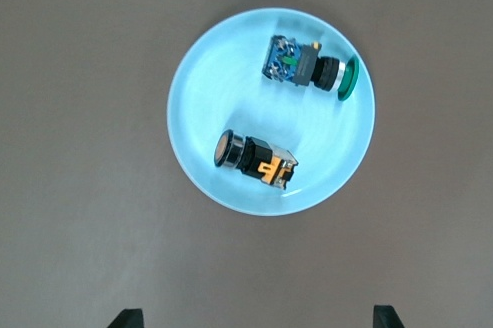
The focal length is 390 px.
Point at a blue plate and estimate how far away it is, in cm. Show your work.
Pixel: (220, 91)
Endpoints: (167, 112), (374, 112)
Apparent span = 374 - 167 = 207 px
Physical span ≈ 18.3 cm
Distance = focal length × physical span / apparent span = 390 × 18.3 / 207 = 34.5 cm
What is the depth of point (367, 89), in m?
0.349
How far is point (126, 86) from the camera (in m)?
0.330
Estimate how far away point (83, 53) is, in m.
0.316
